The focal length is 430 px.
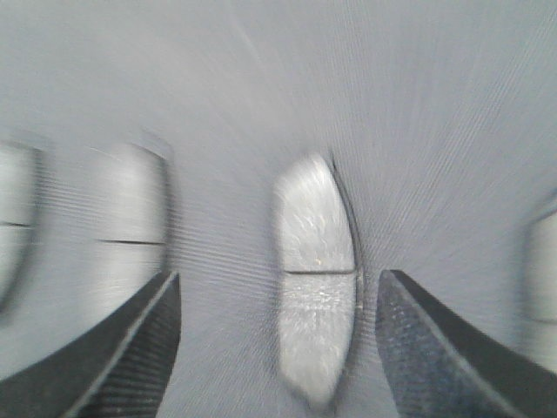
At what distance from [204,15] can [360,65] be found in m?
0.111

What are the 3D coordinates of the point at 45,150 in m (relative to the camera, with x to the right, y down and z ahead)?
(-0.158, -0.031, 0.295)

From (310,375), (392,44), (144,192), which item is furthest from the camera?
(144,192)

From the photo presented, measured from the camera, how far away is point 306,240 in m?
0.232

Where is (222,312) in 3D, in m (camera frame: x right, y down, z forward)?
(-0.030, 0.065, 0.238)

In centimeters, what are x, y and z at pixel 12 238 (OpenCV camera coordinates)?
(-16.6, 2.7, 27.2)

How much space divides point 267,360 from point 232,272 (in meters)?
0.050

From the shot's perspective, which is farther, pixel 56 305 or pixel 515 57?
pixel 56 305

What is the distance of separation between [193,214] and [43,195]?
0.331ft

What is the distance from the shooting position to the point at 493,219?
0.685 feet

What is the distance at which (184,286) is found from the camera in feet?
0.809

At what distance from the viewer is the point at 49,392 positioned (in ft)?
0.209

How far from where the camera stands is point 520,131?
21.3 centimetres

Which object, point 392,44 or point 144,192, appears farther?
point 144,192

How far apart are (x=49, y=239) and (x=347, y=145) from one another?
192 millimetres

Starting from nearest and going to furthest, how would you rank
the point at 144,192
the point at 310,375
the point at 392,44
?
the point at 310,375 < the point at 392,44 < the point at 144,192

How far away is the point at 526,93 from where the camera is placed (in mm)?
216

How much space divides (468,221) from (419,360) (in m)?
0.138

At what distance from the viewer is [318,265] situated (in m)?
0.227

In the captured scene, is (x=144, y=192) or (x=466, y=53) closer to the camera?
(x=466, y=53)

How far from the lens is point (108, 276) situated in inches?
10.30

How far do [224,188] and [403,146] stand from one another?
103 mm

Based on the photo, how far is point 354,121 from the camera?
23.8 cm
